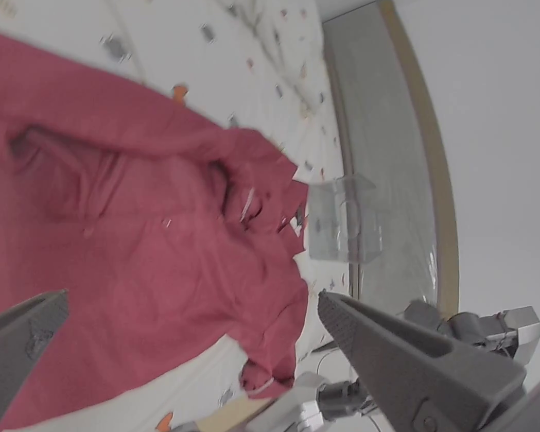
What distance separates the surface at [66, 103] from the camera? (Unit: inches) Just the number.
6.7

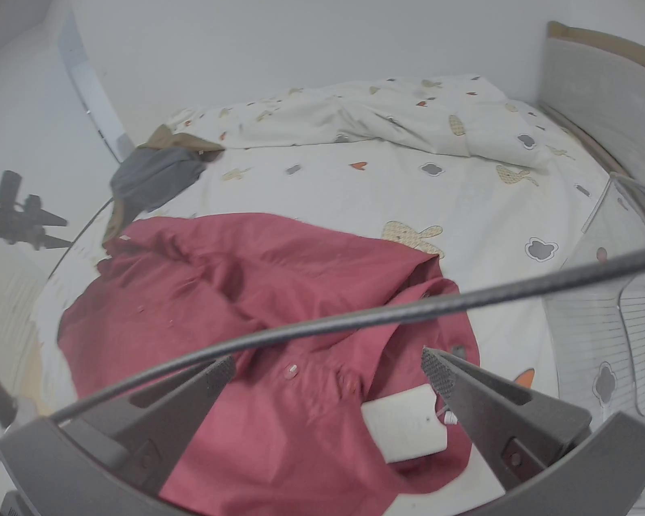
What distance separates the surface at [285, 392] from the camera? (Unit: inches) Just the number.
6.3

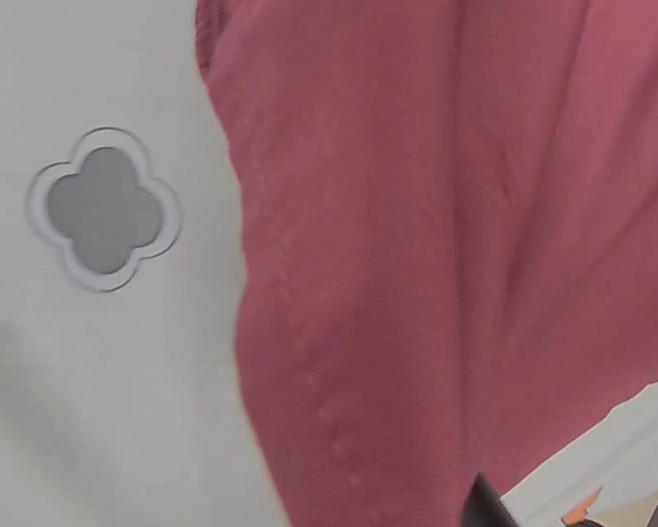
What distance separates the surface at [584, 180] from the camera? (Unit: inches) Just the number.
6.0

